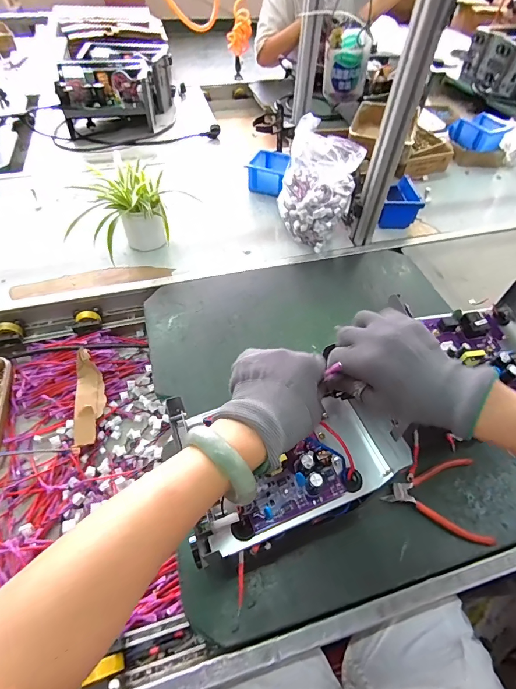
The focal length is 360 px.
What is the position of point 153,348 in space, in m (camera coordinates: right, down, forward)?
(-0.189, 0.007, 0.644)

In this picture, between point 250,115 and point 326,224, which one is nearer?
point 326,224

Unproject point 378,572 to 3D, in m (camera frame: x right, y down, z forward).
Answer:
(0.151, 0.285, 0.447)

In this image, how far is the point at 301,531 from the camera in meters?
0.47

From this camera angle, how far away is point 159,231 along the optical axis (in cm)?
79.3

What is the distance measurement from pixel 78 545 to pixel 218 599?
0.959ft

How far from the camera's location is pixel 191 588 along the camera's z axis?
431mm

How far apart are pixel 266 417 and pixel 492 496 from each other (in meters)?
0.42

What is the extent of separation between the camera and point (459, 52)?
1818 millimetres

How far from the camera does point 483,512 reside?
49.1cm

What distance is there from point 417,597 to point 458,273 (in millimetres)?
638

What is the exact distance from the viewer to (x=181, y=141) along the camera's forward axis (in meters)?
1.15

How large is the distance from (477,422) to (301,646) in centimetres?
32.7

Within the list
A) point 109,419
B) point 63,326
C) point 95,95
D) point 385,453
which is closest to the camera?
point 385,453

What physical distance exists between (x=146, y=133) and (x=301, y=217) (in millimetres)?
723

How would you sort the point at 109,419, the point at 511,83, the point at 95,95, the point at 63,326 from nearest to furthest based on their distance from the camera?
the point at 109,419 → the point at 63,326 → the point at 95,95 → the point at 511,83

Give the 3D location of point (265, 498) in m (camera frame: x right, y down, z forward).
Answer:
(0.007, 0.154, 0.358)

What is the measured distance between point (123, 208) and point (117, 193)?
3.2 cm

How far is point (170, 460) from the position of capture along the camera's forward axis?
0.881ft

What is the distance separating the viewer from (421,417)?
306 millimetres

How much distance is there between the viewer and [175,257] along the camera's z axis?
79.6 cm

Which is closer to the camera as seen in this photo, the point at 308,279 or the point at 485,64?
the point at 308,279

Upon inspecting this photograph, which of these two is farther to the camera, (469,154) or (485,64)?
(485,64)
